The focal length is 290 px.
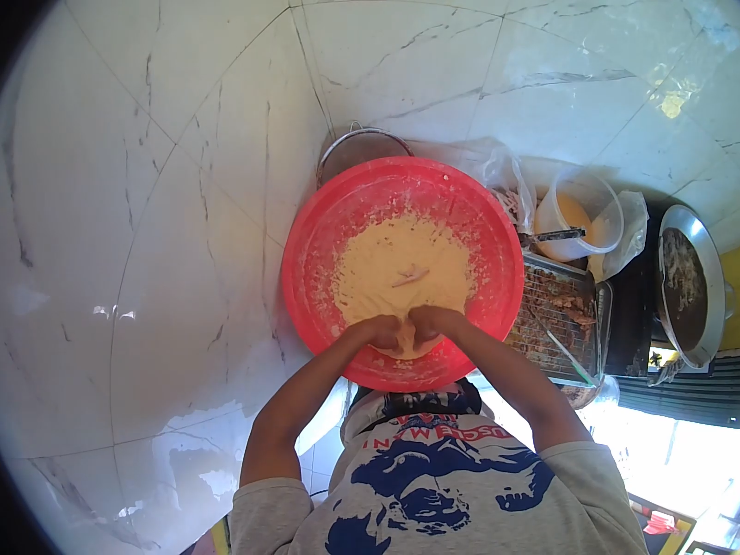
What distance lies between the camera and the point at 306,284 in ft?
1.839

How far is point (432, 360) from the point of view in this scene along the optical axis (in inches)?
20.94

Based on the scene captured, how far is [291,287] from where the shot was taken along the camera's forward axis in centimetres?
50.5

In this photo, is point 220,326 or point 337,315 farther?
point 337,315

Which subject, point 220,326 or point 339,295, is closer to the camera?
point 220,326

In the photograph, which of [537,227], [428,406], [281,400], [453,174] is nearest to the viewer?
[281,400]

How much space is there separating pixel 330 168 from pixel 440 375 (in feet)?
1.618

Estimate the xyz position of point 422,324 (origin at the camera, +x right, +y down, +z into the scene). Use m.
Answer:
(0.092, 0.083, 0.493)

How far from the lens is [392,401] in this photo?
430 millimetres

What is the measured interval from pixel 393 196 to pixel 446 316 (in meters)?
0.312

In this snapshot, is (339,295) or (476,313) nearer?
(476,313)

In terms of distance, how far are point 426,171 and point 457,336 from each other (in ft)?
1.083

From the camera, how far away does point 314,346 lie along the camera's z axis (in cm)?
48.8

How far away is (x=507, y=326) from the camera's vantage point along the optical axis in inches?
17.60

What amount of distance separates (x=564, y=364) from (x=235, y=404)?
71.1 centimetres

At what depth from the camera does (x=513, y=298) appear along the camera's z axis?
45.9cm

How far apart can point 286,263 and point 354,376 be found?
0.238m

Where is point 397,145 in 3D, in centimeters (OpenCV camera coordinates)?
(5.8, -30.2, 60.0)

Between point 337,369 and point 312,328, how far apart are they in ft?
0.367

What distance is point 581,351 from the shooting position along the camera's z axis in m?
0.556

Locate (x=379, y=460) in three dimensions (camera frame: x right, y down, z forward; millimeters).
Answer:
(6, 217, 288)

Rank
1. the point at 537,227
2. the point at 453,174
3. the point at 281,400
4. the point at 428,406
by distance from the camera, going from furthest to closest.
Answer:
the point at 537,227 → the point at 453,174 → the point at 428,406 → the point at 281,400

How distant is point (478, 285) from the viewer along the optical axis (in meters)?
0.594
